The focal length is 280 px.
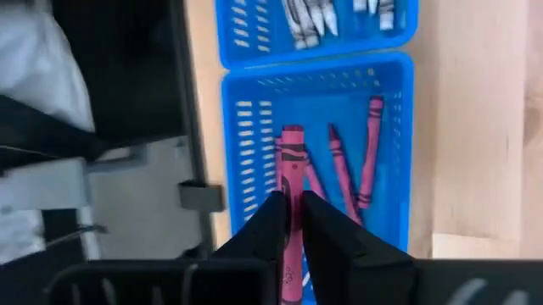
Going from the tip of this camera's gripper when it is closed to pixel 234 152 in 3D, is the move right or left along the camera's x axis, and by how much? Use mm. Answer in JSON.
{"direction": "left", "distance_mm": 34}

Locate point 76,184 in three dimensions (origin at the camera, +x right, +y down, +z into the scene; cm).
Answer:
(-35.9, 5.7, 50.7)

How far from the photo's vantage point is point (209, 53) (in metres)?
0.24

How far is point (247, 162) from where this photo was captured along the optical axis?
0.20m

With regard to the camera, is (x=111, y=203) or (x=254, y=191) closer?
(x=254, y=191)

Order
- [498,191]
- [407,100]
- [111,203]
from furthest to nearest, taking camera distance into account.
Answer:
[111,203], [498,191], [407,100]

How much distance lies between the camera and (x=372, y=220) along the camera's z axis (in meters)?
0.20

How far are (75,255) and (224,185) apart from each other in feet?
5.47

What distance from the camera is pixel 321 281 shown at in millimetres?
81

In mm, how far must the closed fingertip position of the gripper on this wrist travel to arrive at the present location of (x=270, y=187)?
111

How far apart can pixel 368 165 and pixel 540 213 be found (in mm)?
96

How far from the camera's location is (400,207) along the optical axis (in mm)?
140

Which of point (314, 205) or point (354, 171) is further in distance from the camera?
point (354, 171)

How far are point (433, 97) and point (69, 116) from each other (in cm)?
63.3

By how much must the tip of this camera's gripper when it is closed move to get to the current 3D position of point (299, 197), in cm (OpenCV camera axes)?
(0.0, -0.3, -1.0)

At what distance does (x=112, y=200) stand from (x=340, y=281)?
1.56 meters

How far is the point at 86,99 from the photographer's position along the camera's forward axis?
559 millimetres

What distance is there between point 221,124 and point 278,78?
0.10m

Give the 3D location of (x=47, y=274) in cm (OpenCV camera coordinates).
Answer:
(-111.5, 61.0, 137.0)

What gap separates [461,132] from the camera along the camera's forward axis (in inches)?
6.58

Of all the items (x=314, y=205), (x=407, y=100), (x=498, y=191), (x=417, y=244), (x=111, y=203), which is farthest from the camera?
(x=111, y=203)

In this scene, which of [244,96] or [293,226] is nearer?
[293,226]

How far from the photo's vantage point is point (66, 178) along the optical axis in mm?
509

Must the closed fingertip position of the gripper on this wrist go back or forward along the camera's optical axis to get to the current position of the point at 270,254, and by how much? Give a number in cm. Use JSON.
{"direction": "back", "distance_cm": 5.0}

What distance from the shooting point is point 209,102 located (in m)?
0.25

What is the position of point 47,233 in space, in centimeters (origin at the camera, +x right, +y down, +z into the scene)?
(-109.4, 39.3, 134.3)

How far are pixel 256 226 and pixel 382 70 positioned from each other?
11.4 cm
